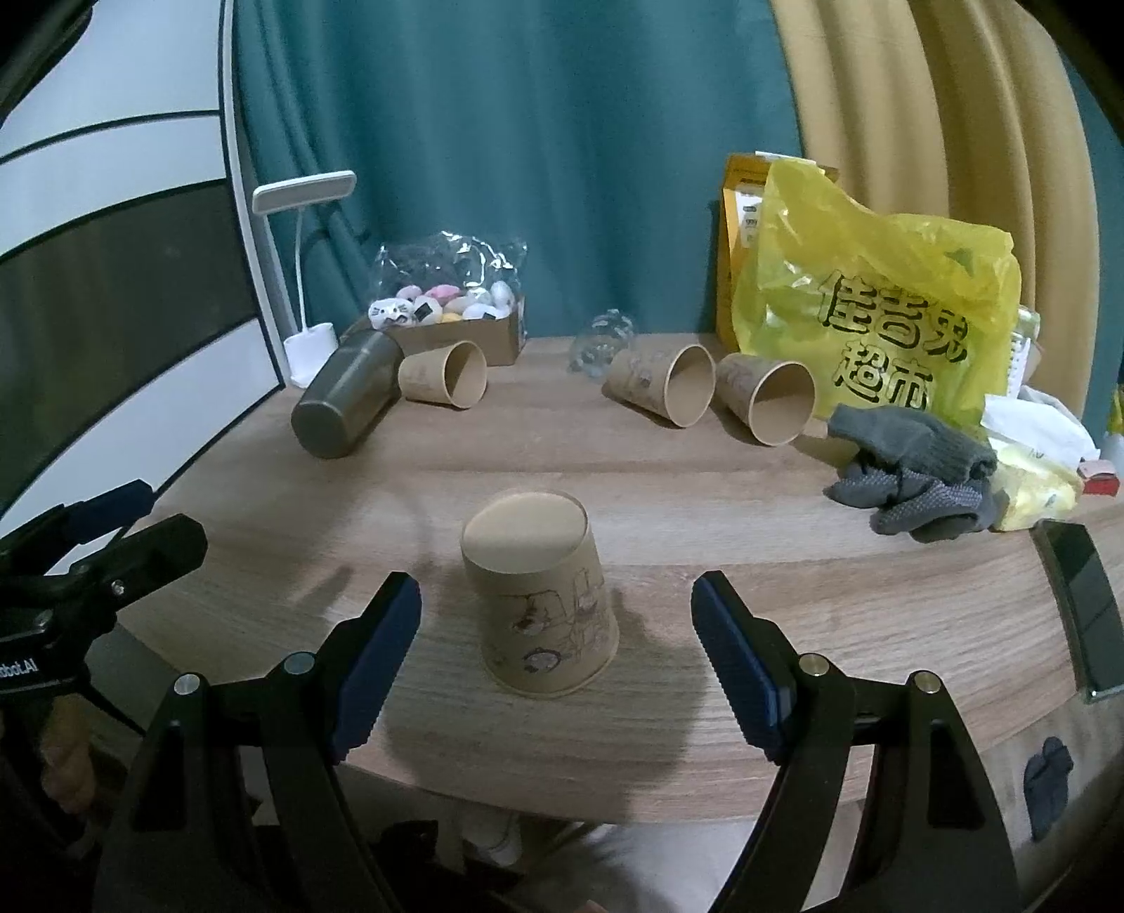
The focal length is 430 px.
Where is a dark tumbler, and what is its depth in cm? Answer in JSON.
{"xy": [344, 404], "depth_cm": 37.2}
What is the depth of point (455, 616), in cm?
22.9
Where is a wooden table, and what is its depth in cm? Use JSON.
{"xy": [702, 491], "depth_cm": 29.7}
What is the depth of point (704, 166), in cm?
43.6
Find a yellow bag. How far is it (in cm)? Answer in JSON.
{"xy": [879, 309], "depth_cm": 30.3}
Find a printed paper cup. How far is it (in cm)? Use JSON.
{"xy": [540, 600], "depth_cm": 15.4}
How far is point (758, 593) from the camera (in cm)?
21.6
